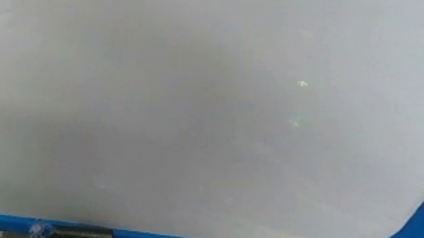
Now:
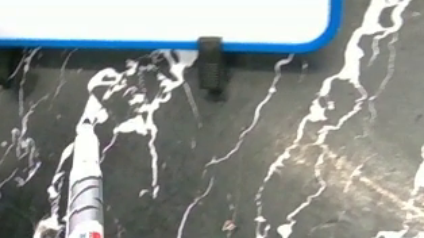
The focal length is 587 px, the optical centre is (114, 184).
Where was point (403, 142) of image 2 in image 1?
out of view
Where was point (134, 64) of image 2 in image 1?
out of view
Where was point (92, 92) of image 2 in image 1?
out of view
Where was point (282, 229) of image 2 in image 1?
out of view
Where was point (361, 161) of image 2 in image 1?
out of view
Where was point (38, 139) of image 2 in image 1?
out of view
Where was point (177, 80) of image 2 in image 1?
out of view
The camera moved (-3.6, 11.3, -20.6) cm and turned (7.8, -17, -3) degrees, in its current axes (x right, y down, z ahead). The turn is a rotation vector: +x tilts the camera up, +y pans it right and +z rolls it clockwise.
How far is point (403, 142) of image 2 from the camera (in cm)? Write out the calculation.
In image 1: out of view, so can't triangulate
Depth ≈ 31.6 cm
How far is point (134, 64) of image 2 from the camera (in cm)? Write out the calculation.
In image 1: out of view, so can't triangulate
Depth ≈ 37.7 cm
